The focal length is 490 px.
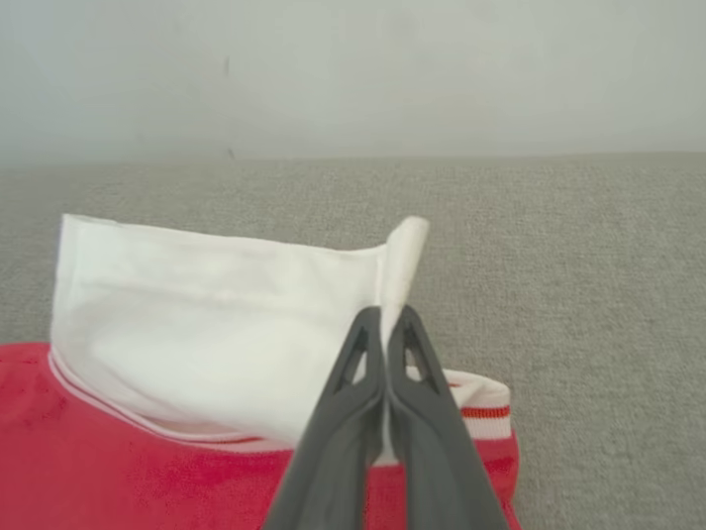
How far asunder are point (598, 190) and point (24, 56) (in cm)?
51.6

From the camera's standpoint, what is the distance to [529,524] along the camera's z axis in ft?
0.477

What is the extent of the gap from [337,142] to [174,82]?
0.156 m

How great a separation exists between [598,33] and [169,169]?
0.344 metres

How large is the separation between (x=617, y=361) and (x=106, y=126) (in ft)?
1.715

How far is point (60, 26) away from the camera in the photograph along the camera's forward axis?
465mm

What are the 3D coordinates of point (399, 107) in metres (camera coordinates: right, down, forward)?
(0.044, -0.144, 0.459)

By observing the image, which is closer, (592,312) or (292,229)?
(592,312)

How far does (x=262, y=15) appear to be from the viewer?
429mm

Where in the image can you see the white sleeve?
[204,318]

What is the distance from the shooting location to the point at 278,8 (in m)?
0.423

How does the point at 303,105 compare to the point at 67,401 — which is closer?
the point at 67,401

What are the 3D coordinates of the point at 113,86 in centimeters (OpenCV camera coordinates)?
(-22.4, -16.7, 49.7)

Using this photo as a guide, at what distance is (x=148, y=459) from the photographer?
0.184m

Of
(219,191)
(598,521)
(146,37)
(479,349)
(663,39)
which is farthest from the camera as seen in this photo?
(146,37)

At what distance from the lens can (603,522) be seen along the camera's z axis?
0.142 meters

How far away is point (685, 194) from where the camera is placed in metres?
0.257

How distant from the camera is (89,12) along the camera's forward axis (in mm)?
452
